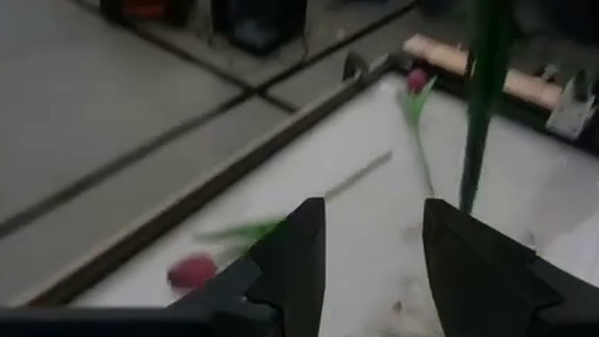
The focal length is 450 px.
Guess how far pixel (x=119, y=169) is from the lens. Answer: 6.3 feet
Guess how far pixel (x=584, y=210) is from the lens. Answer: 1.8 feet
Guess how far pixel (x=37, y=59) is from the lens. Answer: 8.4 feet
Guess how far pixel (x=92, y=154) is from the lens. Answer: 6.5 feet
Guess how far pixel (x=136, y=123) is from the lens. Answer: 7.1 feet
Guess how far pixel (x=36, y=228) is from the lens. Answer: 5.5 feet
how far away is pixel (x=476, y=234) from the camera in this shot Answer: 0.3 feet
